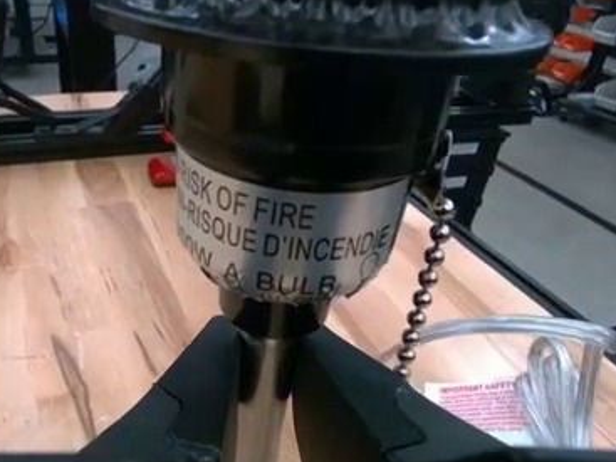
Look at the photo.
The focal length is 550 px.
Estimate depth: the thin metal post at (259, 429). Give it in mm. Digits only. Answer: 91
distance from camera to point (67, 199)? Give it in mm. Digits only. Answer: 357
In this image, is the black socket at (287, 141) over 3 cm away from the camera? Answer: yes
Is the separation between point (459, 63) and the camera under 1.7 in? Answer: no
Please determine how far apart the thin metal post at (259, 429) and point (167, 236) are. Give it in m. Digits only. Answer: 0.268
